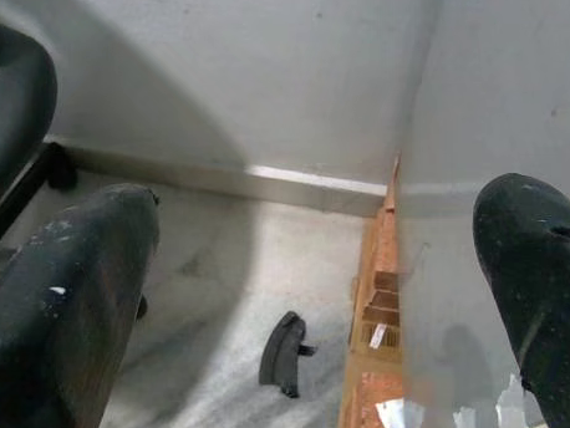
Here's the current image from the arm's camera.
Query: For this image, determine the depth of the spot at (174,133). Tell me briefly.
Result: Estimated at 0.841 m.
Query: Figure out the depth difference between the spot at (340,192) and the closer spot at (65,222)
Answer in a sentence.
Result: The spot at (340,192) is farther by 0.802 m.
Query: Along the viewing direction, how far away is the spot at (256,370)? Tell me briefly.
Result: Looks like 0.812 m.
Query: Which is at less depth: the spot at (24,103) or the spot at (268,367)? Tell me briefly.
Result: the spot at (24,103)
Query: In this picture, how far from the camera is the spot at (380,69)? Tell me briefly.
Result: Approximately 0.651 m.
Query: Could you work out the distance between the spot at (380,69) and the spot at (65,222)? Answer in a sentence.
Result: I get 0.625 m.
